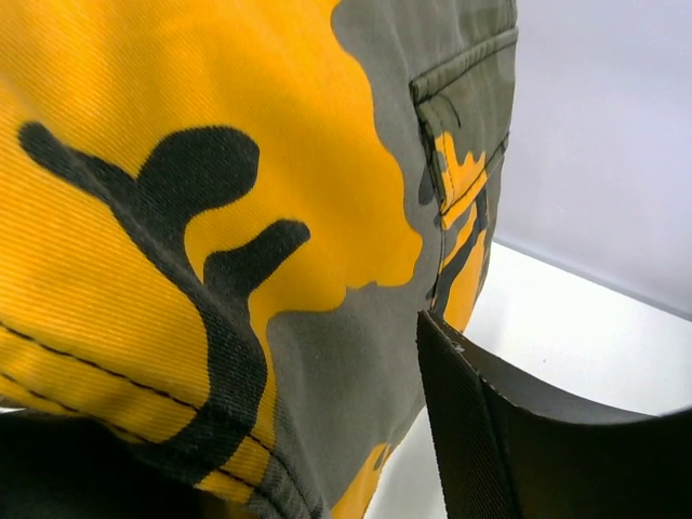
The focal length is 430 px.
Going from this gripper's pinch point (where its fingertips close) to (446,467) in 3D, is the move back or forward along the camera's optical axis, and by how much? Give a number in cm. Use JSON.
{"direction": "back", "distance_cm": 3.9}

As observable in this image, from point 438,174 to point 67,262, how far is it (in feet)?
0.479

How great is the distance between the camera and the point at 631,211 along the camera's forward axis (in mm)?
524

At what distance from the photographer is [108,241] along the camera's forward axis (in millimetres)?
69

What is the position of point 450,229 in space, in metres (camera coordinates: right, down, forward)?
(0.048, -0.016, 0.197)

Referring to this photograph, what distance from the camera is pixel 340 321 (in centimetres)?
13.5

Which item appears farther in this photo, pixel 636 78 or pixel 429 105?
pixel 636 78

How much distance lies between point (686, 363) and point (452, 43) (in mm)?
521

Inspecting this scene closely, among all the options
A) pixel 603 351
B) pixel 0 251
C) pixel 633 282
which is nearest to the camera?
pixel 0 251

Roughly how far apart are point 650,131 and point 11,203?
574 millimetres

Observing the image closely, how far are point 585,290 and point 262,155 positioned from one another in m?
0.581

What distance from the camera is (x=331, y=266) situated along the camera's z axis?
0.430ft

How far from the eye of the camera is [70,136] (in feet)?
0.234

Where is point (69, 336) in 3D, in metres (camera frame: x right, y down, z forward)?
(-0.042, 0.011, 0.063)

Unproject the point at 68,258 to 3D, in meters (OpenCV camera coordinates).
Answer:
(-0.043, -0.001, 0.065)

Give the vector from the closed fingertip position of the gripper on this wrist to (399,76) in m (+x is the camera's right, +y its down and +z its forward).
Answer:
(0.024, -0.089, 0.007)

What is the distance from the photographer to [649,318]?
543mm

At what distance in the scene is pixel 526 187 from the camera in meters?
0.573

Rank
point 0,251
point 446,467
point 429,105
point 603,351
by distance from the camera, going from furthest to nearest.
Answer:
point 603,351, point 429,105, point 446,467, point 0,251

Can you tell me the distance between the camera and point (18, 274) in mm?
61

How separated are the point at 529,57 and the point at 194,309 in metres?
0.522

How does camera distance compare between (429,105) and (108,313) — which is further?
(429,105)

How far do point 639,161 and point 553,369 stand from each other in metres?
0.261

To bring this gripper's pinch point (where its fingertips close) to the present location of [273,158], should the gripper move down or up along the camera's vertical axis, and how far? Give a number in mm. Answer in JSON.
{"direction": "up", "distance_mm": 47}

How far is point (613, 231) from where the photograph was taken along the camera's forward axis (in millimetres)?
550

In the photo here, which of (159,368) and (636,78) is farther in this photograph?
(636,78)

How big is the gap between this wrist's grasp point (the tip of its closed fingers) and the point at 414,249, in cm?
4.6
